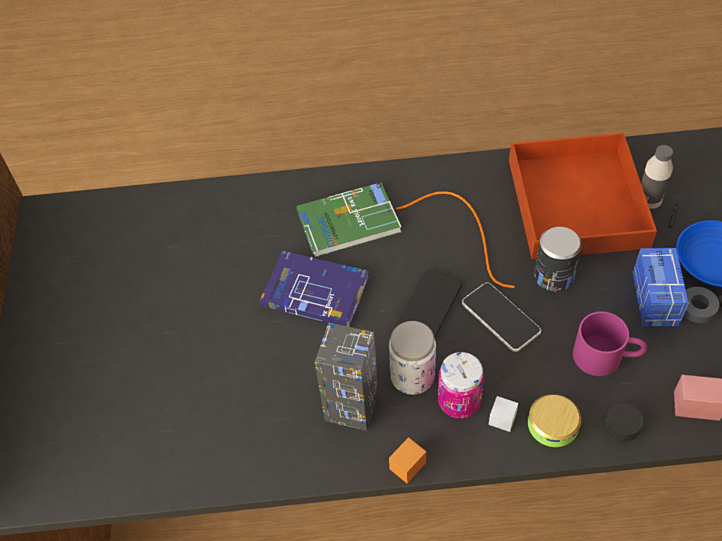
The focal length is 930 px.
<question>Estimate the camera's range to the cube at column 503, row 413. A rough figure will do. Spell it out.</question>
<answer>Five feet.</answer>
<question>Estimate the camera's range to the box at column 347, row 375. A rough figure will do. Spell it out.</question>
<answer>Five feet.</answer>
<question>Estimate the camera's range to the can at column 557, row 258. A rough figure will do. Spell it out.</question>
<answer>Five feet.</answer>
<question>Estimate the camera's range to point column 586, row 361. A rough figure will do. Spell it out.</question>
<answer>Five feet.</answer>
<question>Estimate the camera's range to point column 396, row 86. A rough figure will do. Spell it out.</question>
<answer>Eleven feet.</answer>
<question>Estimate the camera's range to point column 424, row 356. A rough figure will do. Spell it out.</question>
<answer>Five feet.</answer>
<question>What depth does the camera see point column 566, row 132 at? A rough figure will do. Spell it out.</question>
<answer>Ten feet.</answer>
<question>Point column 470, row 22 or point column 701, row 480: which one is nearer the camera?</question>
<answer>Point column 701, row 480.</answer>
